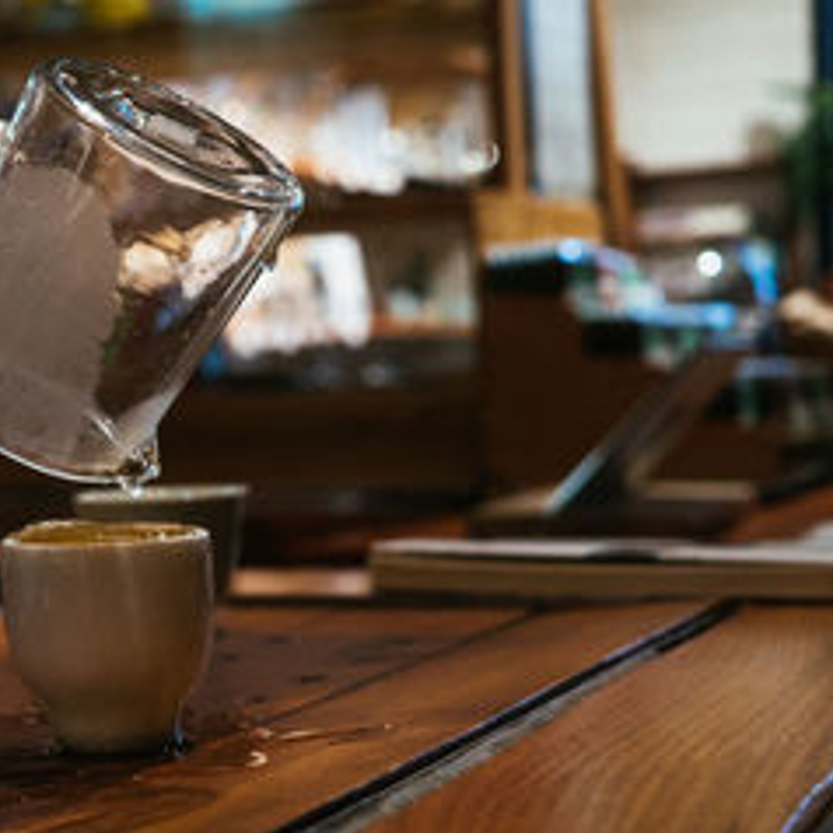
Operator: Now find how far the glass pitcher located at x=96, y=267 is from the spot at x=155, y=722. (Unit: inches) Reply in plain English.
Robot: Roughly 4.8 inches.
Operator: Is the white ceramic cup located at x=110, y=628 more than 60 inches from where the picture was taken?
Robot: No.
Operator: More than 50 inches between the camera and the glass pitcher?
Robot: No.
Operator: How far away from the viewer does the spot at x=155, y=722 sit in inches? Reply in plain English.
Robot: 29.3 inches.
